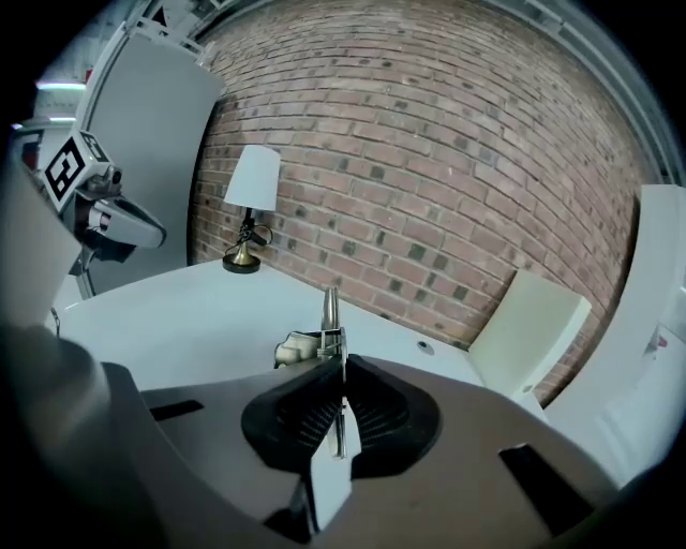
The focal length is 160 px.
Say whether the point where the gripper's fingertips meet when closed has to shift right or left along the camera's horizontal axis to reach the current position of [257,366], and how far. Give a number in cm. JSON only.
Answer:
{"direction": "left", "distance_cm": 13.9}

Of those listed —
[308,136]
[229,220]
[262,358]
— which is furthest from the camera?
[229,220]

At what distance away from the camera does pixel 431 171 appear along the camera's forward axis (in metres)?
0.375

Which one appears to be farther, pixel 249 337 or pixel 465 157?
pixel 465 157

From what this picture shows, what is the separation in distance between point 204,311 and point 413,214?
57.6 cm

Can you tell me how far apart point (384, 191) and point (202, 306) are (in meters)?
0.550

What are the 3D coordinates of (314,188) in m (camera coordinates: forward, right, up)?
(0.472, -0.094, 0.272)

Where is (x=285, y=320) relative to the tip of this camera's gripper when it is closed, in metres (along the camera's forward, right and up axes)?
(0.257, -0.132, -0.057)

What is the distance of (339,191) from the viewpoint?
17.97 inches

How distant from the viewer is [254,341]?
0.275m

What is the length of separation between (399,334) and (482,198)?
46.7cm

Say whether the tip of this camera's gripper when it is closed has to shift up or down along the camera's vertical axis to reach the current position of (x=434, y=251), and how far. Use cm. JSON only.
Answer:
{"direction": "up", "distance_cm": 11.8}

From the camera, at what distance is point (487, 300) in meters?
0.415

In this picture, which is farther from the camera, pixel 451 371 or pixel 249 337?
pixel 451 371

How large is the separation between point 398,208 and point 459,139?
287 millimetres

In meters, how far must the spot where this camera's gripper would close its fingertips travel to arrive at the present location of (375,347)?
0.303

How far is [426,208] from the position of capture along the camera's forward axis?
16.02 inches

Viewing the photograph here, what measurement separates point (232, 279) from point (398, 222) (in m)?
0.518

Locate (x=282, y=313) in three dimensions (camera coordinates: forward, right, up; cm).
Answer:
(38.1, -15.3, -9.9)

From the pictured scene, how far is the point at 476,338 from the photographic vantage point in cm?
44.9

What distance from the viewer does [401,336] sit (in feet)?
1.464

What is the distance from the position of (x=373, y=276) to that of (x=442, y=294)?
0.730 feet

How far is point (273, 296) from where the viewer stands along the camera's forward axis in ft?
1.418

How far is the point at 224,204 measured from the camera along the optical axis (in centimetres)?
58.1

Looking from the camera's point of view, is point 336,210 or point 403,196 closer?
point 403,196

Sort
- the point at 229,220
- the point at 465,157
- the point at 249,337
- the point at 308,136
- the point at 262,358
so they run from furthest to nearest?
the point at 229,220, the point at 308,136, the point at 465,157, the point at 249,337, the point at 262,358

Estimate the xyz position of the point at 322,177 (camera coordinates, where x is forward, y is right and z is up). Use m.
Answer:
(0.457, -0.069, 0.301)
